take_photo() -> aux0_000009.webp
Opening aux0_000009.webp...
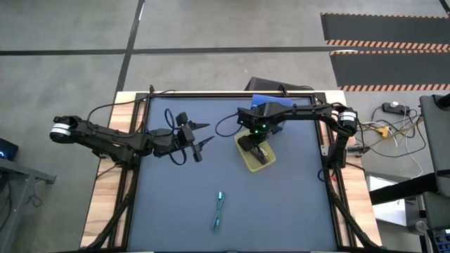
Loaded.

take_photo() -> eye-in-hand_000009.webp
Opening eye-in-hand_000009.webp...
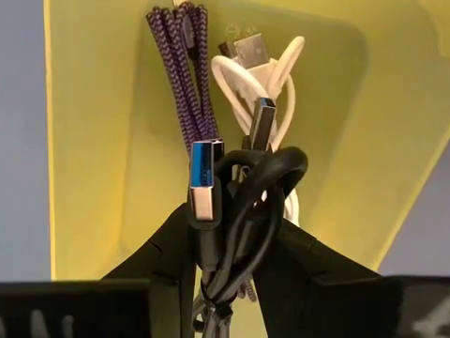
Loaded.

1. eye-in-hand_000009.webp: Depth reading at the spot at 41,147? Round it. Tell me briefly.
0.18 metres.
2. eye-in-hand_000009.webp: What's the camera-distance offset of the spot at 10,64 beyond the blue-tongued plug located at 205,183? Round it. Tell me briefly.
Around 0.09 metres deeper.
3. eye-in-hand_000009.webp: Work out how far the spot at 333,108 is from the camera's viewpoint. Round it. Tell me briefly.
About 0.16 metres from the camera.
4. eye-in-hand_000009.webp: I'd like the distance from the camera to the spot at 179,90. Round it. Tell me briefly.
0.14 metres or so.
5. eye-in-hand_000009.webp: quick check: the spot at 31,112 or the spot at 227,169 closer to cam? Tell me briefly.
The spot at 227,169 is in front.
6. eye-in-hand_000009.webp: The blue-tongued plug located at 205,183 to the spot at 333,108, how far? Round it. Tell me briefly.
My estimate is 0.11 metres.
